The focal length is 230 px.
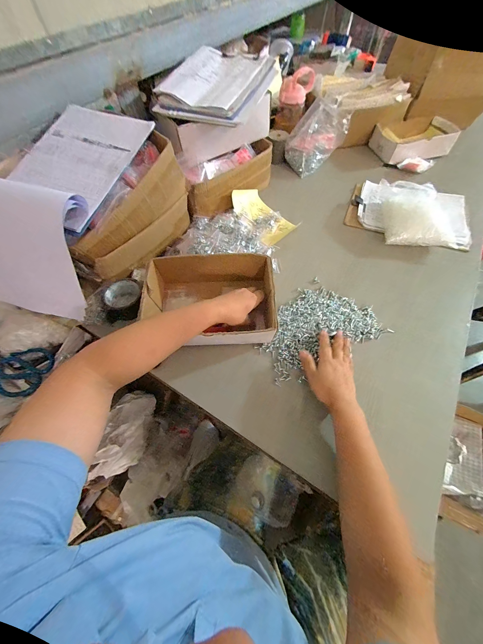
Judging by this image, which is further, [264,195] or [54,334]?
[264,195]

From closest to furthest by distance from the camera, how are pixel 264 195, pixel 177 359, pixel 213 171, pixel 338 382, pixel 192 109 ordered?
pixel 338 382 < pixel 177 359 < pixel 192 109 < pixel 213 171 < pixel 264 195

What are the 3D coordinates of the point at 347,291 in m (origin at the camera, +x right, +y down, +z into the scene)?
(0.265, -0.076, 0.580)

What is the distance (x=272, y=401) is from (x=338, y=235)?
0.505 meters

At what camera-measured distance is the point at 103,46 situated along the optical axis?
0.562m

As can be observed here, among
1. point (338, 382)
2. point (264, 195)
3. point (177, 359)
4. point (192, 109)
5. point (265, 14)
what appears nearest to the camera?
point (338, 382)

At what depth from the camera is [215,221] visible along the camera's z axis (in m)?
0.664

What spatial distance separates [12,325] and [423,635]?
80.2 cm

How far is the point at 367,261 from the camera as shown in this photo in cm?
61.4

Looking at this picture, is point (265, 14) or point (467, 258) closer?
point (467, 258)

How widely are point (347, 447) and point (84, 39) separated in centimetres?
101.0

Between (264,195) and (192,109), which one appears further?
(264,195)

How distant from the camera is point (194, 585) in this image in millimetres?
237

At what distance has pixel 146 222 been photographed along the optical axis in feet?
1.774

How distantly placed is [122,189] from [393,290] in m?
0.653

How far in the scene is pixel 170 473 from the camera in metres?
0.701

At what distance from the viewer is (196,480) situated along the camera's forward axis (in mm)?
541

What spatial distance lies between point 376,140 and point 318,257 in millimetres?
699

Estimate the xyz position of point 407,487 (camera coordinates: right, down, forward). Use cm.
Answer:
(27.0, 26.9, 37.6)

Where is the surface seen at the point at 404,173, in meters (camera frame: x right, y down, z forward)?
(0.583, -0.530, 0.825)

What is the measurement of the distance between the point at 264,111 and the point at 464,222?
0.658m

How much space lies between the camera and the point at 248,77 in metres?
0.622

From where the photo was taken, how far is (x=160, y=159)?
489mm
